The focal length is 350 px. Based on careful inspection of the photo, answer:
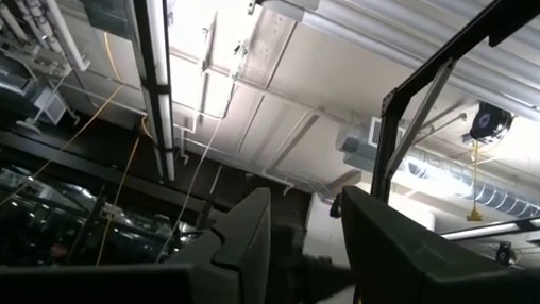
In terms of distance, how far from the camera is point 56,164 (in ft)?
15.218

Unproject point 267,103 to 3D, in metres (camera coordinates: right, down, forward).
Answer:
(-0.025, -0.498, 3.544)

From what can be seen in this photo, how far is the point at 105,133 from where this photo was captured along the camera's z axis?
4.960 m

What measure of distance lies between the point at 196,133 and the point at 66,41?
1.782 meters

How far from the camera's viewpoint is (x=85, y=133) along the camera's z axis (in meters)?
4.862

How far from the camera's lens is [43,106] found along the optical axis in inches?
166.26

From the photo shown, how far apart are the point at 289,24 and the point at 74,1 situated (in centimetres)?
186.9

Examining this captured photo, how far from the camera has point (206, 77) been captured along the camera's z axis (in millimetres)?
3395

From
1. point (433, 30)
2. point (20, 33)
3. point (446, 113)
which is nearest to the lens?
point (433, 30)

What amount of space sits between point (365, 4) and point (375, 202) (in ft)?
5.716

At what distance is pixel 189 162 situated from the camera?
511.7cm

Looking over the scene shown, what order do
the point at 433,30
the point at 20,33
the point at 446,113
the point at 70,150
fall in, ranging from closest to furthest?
the point at 433,30, the point at 446,113, the point at 20,33, the point at 70,150

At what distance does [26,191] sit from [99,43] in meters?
2.361

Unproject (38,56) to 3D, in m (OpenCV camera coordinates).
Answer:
(-2.379, -0.980, 3.549)

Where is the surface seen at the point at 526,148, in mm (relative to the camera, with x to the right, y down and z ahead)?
(2261, -32, 2945)

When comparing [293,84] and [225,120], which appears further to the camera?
[225,120]

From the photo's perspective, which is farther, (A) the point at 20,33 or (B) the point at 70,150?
(B) the point at 70,150

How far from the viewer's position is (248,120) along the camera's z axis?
12.922 ft

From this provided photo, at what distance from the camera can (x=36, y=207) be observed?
4.374m

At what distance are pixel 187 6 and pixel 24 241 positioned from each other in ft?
11.537

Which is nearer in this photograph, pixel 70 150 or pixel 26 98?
pixel 26 98

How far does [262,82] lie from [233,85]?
11.91 inches

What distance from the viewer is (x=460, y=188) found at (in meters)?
3.411
